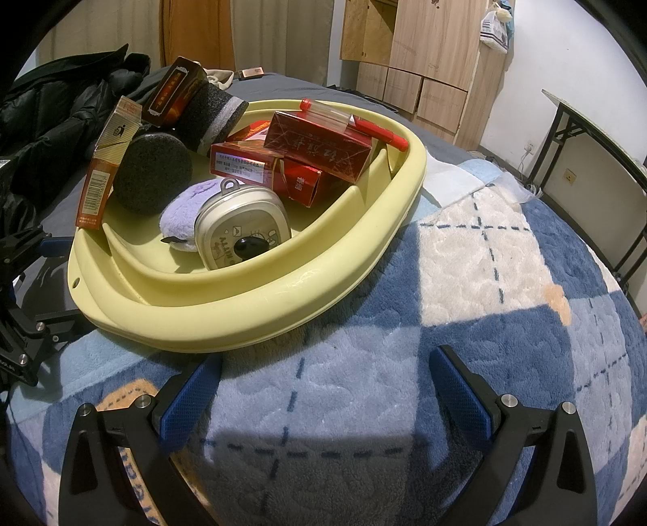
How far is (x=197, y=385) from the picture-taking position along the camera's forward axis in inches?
3.25

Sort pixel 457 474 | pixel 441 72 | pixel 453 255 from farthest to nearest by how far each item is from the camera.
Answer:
1. pixel 441 72
2. pixel 453 255
3. pixel 457 474

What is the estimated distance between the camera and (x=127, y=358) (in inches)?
3.83

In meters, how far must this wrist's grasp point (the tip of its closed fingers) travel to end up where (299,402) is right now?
0.043

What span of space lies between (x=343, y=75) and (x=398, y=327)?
3.117 metres

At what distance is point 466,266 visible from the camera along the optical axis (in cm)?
13.2

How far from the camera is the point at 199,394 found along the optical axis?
83mm

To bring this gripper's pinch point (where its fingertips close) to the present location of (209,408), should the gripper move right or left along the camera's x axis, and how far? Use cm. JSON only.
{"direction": "left", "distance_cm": 5.2}

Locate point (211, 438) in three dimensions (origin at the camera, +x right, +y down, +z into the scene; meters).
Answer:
(-0.048, 0.067, 0.079)

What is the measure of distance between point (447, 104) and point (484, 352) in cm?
213.2

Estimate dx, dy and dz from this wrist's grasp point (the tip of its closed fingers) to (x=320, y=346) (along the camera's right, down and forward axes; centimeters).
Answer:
(-0.5, -0.6, -2.4)

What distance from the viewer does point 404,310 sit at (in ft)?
0.382

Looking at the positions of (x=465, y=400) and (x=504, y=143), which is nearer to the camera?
(x=465, y=400)

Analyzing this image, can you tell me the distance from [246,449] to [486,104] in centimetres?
243.7

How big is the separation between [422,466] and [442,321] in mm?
68

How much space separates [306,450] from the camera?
8.0 centimetres

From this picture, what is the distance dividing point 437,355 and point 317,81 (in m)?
2.968

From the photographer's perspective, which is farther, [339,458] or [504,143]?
[504,143]

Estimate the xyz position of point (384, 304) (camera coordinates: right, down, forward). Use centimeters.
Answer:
(2.6, 1.4, 11.9)

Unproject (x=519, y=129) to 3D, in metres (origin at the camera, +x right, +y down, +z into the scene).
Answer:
(1.691, -1.295, 1.476)

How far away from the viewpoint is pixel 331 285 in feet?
0.301

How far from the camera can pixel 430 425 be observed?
0.277 feet

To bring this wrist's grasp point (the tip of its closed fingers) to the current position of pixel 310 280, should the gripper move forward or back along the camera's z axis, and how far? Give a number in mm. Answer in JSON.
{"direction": "back", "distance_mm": 40}

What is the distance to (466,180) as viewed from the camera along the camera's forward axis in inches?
7.35

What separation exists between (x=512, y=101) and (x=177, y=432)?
8.627 ft

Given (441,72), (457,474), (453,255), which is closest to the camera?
(457,474)
